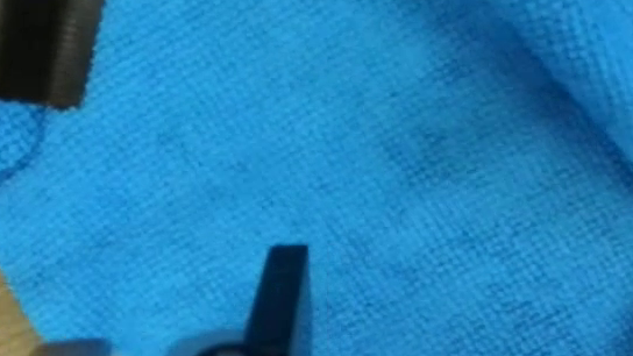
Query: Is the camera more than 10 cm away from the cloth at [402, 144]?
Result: yes
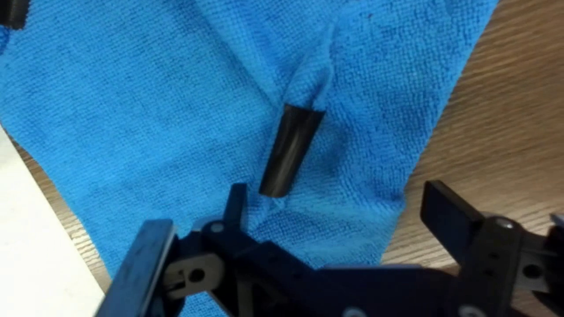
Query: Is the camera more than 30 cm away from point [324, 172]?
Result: no
